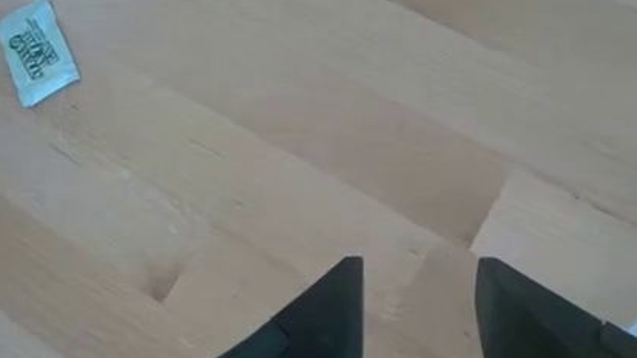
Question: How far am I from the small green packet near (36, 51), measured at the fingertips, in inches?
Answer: 11

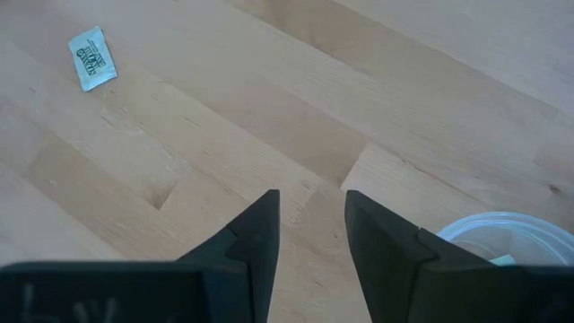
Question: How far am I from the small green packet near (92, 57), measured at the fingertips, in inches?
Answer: 11

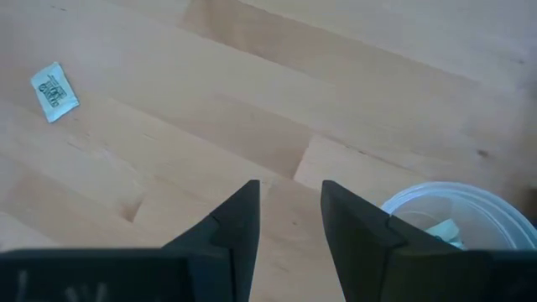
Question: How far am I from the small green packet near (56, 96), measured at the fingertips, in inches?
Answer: 12

